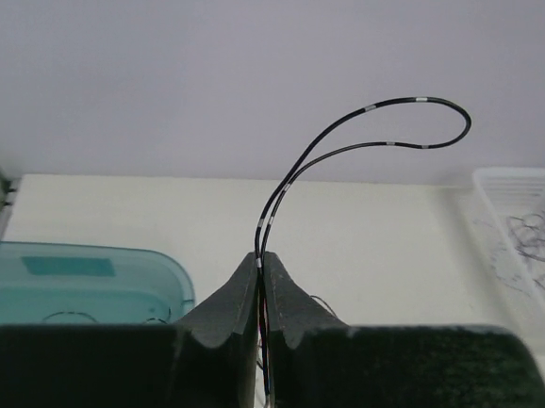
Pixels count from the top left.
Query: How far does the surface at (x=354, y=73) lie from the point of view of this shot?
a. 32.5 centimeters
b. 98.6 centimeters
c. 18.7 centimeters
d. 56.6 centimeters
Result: d
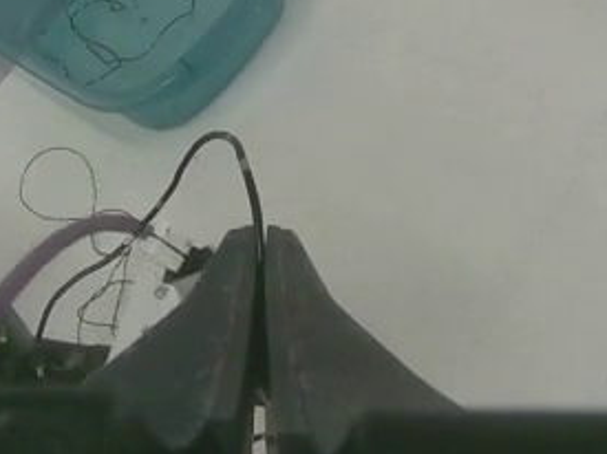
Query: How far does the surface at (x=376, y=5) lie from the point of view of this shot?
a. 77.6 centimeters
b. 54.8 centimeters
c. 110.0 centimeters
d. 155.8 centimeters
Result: a
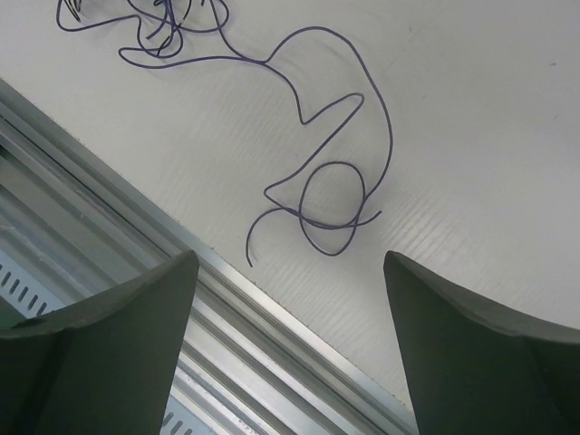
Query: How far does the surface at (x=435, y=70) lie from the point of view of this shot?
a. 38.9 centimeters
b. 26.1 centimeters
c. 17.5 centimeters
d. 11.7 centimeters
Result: b
